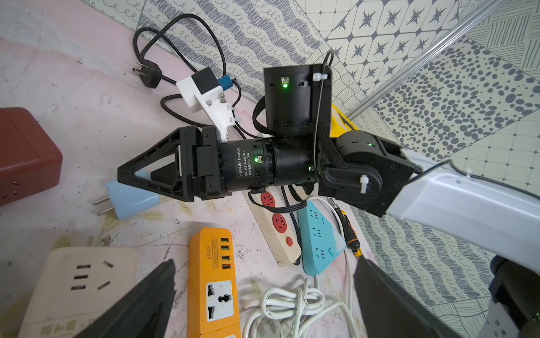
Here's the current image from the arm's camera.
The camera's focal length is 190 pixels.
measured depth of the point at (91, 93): 27 centimetres
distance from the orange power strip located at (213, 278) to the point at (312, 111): 21 centimetres
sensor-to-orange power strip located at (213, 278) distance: 23 centimetres
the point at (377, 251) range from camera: 72 centimetres
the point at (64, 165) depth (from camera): 21 centimetres
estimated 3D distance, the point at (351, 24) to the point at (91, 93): 65 centimetres
